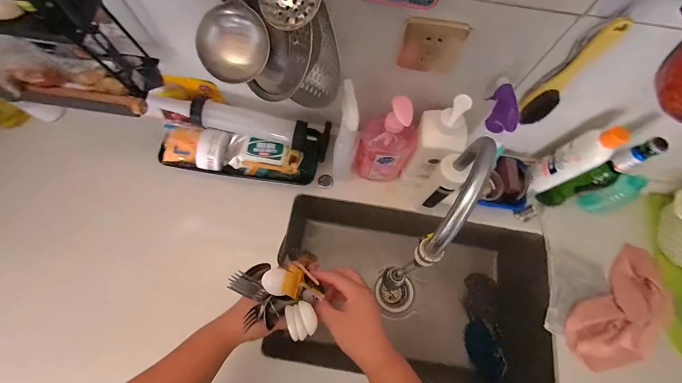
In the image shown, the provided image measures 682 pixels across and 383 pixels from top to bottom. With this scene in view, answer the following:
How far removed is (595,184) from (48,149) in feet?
4.31

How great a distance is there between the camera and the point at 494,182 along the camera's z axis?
0.69 m

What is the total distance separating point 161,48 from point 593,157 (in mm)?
788

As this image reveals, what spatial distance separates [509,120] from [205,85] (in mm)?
582

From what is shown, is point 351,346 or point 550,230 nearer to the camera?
point 351,346

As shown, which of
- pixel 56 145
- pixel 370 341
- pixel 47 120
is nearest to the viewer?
pixel 370 341

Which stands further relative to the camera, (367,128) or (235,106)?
(235,106)

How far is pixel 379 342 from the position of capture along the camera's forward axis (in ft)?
1.34

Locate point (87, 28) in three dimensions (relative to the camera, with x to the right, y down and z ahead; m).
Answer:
(-0.327, -0.211, 0.388)

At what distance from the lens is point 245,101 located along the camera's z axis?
27.33 inches

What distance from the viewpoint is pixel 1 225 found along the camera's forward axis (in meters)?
0.78

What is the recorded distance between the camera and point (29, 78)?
49.1cm

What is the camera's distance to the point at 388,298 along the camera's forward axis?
2.984 feet

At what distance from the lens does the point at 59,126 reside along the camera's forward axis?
78.2cm

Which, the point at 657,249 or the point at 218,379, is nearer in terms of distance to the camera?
the point at 218,379

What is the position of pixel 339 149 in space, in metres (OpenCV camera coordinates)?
(-0.003, -0.084, 0.599)

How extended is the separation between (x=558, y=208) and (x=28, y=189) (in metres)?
1.36

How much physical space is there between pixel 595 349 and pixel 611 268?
0.19m

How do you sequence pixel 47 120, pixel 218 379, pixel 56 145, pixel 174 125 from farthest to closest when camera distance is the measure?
pixel 56 145 > pixel 47 120 > pixel 174 125 > pixel 218 379

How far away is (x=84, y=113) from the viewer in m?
0.80

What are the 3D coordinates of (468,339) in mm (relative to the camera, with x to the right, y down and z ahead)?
(364, 424, 864)

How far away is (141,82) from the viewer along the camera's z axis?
48.6cm

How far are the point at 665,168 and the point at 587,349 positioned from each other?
1.362 feet
